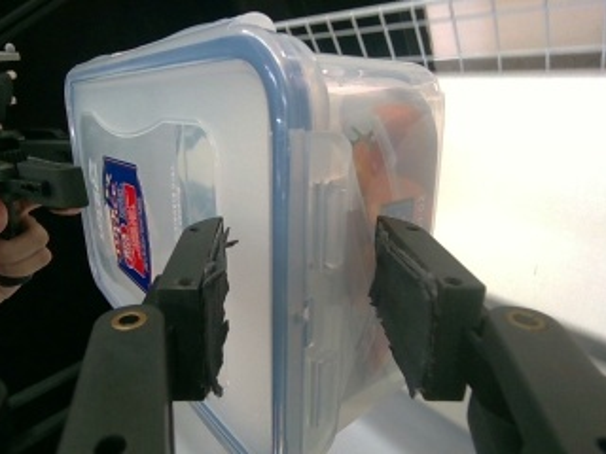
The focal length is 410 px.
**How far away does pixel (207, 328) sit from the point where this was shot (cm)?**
7cm

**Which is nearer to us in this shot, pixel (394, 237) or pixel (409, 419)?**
Pixel (394, 237)

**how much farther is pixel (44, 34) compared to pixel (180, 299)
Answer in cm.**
89cm

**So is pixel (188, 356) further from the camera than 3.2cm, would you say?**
Yep

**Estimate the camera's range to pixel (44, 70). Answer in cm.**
99cm

